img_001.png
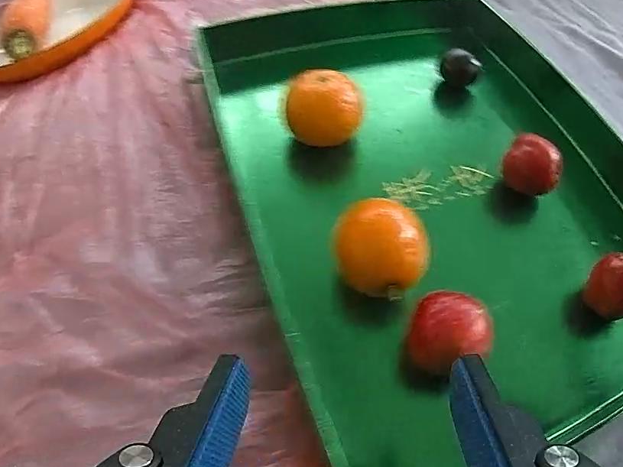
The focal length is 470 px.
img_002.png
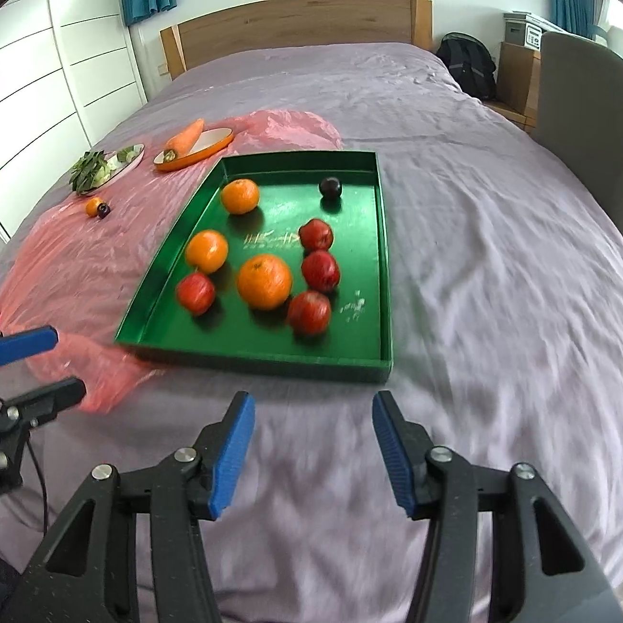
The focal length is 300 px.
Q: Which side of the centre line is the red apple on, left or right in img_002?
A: left
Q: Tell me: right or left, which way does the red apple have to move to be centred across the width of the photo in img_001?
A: left
